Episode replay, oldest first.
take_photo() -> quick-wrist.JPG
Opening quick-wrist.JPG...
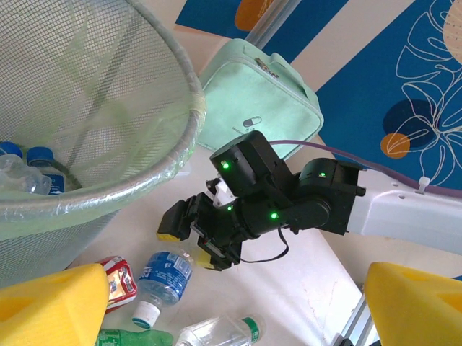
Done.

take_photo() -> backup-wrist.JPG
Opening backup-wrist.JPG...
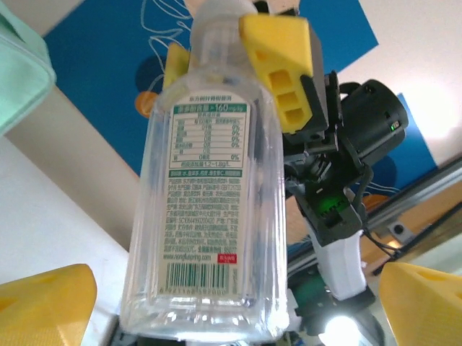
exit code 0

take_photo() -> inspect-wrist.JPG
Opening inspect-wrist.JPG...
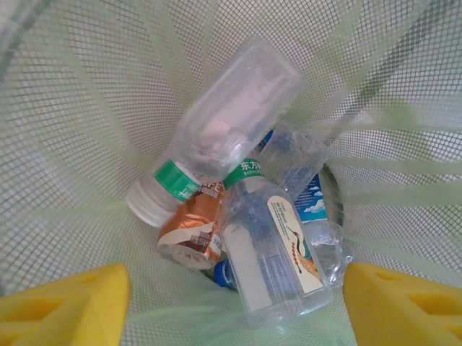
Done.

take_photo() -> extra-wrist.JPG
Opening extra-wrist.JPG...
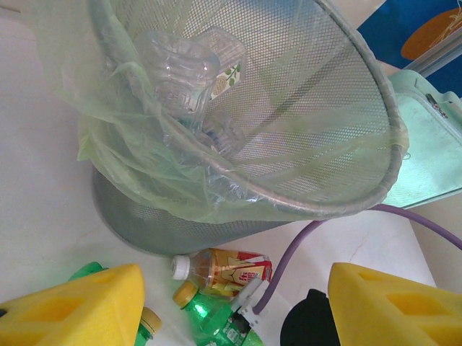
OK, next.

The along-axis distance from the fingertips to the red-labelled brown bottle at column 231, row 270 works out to 20 centimetres.
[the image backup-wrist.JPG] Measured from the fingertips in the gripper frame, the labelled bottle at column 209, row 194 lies 1 centimetre to the left, 2 centimetres up and 2 centimetres forward.
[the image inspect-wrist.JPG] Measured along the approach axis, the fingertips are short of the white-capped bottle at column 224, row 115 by 13 centimetres.
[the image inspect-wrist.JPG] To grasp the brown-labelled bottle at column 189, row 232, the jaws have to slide left.
